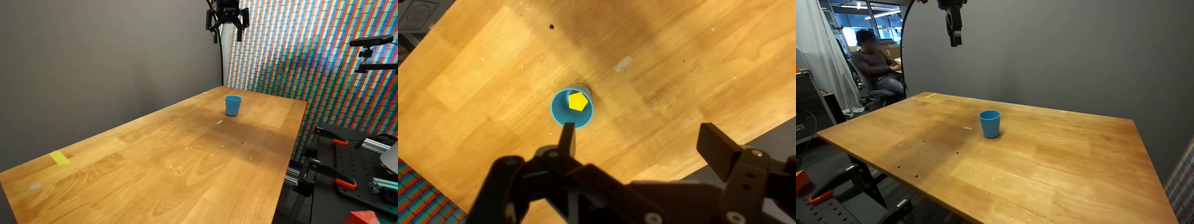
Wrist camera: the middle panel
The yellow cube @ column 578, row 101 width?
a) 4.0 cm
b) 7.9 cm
a) 4.0 cm
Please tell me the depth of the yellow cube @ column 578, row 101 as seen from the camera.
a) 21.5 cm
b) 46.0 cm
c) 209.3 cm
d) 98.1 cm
b) 46.0 cm
